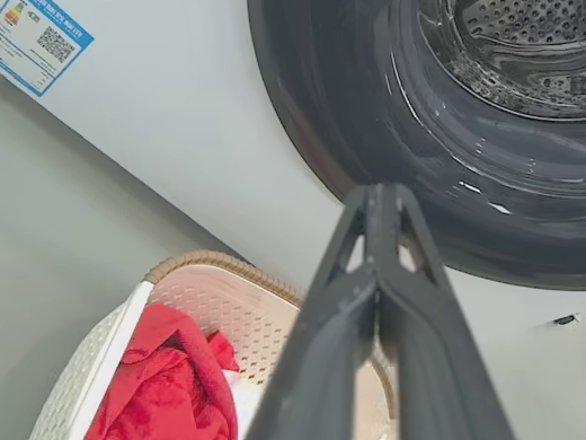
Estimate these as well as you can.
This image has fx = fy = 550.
Answer this for the image: the spot at pixel 476,137 closer to the camera than the spot at pixel 307,198?
Yes
How much is the distance from the spot at pixel 311,196 to the spot at pixel 264,266?
12.1 centimeters
What distance is the spot at pixel 264,266 from the camera at?
60.4 centimeters
